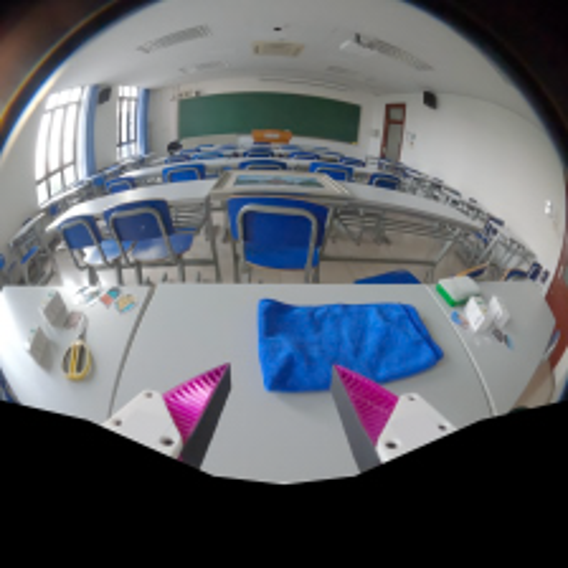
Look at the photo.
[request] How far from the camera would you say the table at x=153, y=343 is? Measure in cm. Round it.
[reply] 29
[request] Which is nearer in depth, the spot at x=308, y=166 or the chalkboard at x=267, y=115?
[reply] spot at x=308, y=166
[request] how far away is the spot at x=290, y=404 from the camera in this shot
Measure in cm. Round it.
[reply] 24
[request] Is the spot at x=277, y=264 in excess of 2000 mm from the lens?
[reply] no
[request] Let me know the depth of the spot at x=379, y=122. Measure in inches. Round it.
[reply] 199
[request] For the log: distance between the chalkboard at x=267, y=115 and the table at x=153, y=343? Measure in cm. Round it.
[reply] 672
